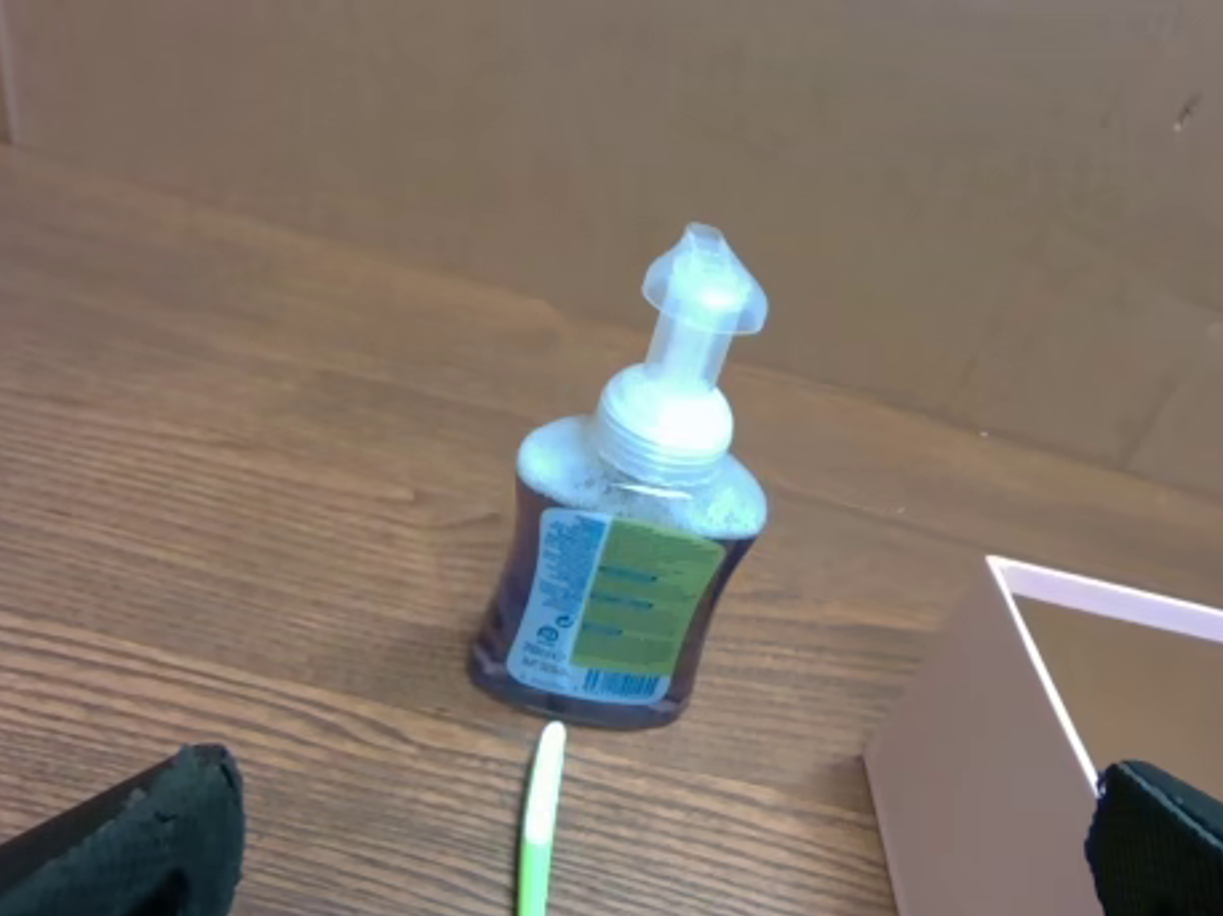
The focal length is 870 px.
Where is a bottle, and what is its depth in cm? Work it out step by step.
Pixel: (636, 495)
Opposite edges: (535, 433), (758, 528)
Size in the image = √((758 − 535)² + (528 − 433)²) = 242 px
True size ≈ 7.5 cm
Distance from the camera = focal length × true size / size in the image = 870 × 7.5 / 242 = 27.0 cm
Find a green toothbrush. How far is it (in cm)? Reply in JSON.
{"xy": [548, 759], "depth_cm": 28.3}
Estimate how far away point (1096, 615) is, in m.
0.29
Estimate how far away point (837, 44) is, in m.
0.51
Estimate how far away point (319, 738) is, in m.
0.28
